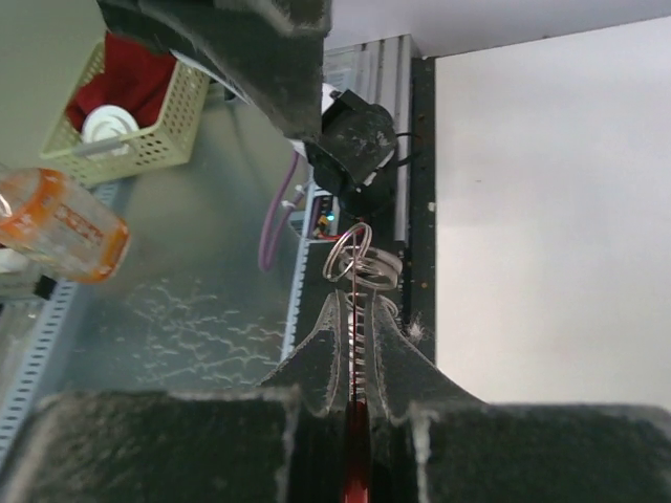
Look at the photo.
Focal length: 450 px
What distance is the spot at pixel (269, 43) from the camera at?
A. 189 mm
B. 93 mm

A. 189 mm

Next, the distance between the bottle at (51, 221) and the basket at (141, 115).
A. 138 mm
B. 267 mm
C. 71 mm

B. 267 mm

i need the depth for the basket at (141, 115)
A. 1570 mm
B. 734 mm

B. 734 mm

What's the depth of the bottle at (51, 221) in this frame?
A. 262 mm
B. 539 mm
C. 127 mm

B. 539 mm

